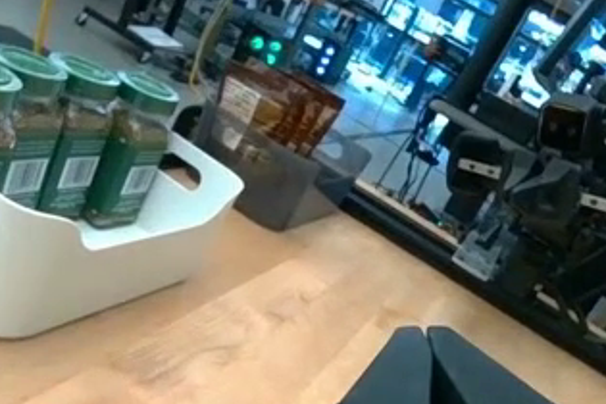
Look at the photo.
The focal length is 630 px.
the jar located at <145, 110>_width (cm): 4.1
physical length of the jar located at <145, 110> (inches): 4.4
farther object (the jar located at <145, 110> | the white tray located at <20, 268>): jar
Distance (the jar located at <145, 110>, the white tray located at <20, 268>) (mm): 170
